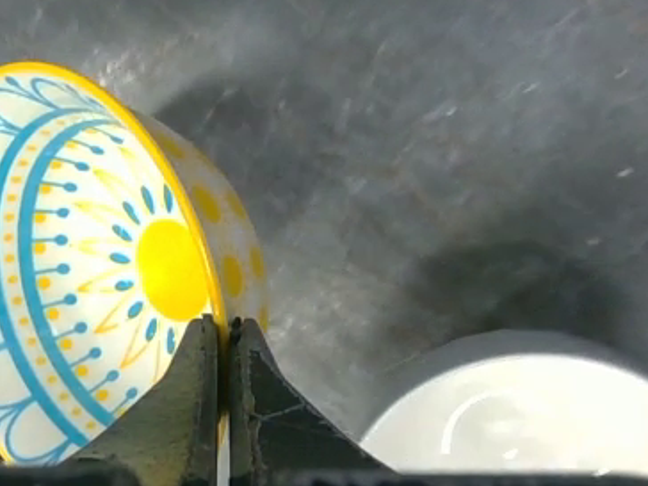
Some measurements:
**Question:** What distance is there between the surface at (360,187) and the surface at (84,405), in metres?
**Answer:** ~0.127 meters

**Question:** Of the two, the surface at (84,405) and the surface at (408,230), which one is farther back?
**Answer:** the surface at (408,230)

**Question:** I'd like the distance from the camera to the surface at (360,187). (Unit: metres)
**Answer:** ~0.266 meters

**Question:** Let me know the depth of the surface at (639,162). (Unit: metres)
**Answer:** ~0.256 meters

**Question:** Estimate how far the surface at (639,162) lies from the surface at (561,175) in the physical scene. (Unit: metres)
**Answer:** ~0.026 meters

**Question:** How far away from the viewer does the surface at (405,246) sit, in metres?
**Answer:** ~0.270 meters

